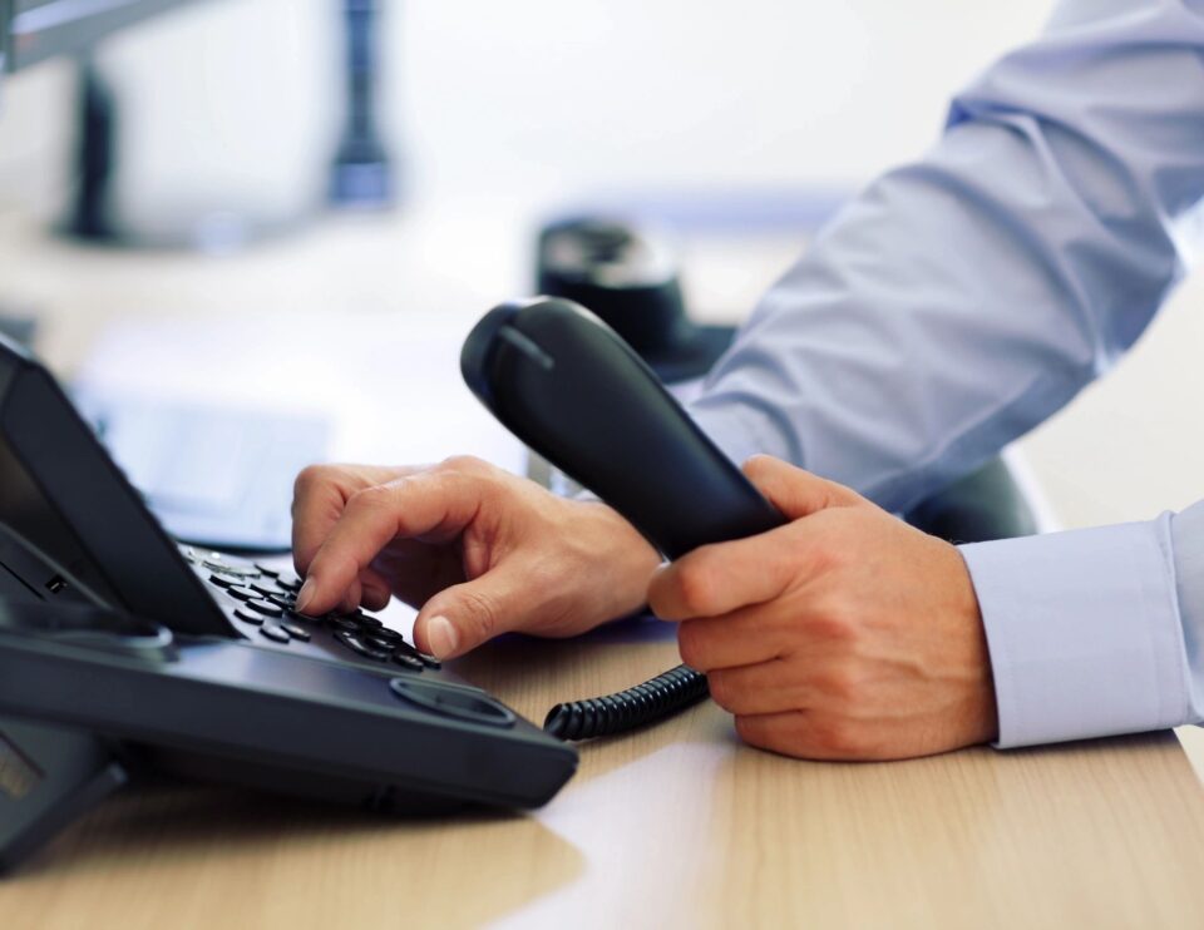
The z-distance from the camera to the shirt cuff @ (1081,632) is 0.812 m.
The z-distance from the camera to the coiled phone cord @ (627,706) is 0.804 m.
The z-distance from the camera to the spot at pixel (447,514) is 0.861 m.
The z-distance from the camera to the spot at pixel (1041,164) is 1.114 m.
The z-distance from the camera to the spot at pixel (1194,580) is 0.817 m.
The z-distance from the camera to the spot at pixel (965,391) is 1.077 m.
